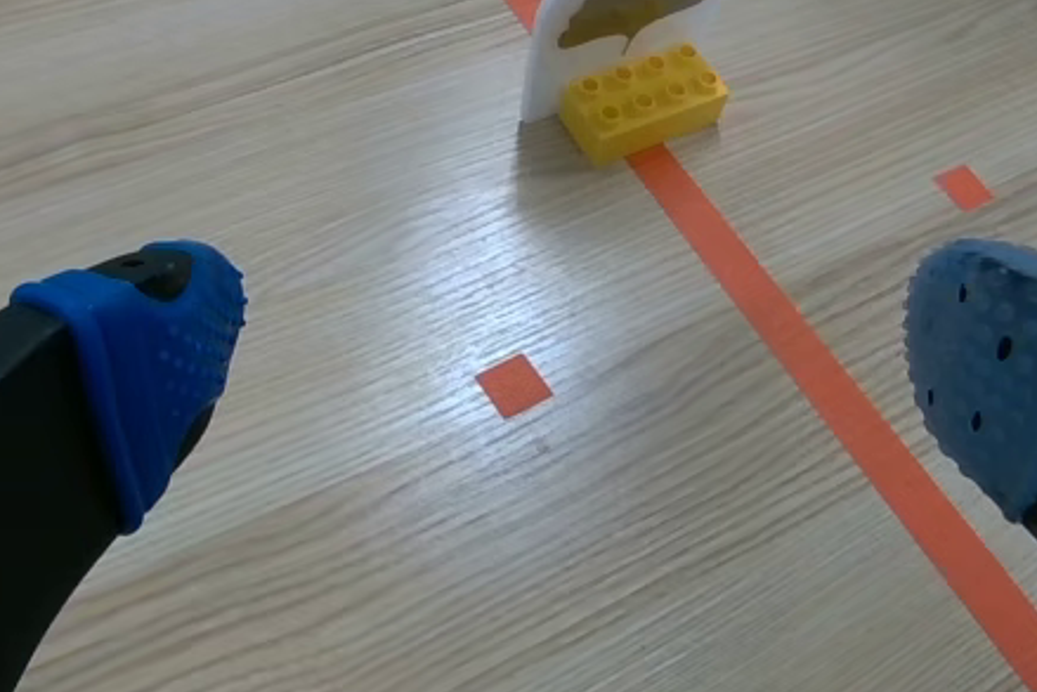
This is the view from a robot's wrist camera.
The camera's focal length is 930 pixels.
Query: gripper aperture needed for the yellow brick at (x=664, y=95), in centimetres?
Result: 3.5 cm
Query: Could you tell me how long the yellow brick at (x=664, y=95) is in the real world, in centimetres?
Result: 6.7 cm
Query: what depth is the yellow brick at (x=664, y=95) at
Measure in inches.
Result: 15.0 in
